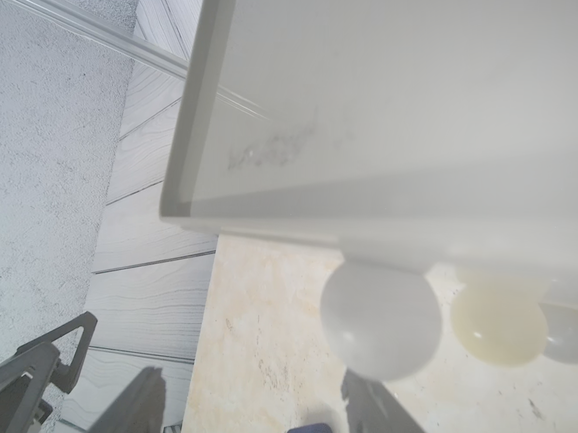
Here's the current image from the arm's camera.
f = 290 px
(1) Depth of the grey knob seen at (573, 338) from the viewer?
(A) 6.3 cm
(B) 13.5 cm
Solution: B
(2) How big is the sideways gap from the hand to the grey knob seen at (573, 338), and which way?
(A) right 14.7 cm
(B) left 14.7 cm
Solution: A
